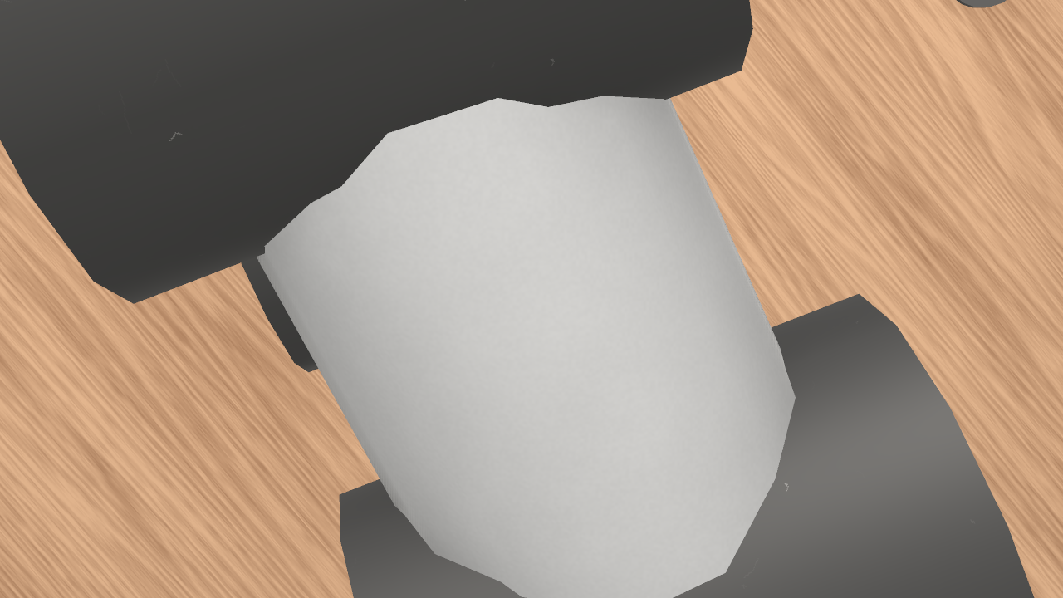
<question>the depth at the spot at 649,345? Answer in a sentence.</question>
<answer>From the look of it, the spot at 649,345 is 25.0 cm from the camera.</answer>
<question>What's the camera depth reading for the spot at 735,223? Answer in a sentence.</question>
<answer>From the lens, the spot at 735,223 is about 58.9 cm away.</answer>
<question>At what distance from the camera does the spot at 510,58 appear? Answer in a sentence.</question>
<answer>From the viewpoint of this photo, the spot at 510,58 is 22.8 cm away.</answer>
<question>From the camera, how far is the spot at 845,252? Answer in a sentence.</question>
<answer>From where the picture was taken, the spot at 845,252 is about 59.2 cm away.</answer>
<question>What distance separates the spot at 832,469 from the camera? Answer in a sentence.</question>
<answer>In camera coordinates, the spot at 832,469 has a depth of 26.5 cm.</answer>
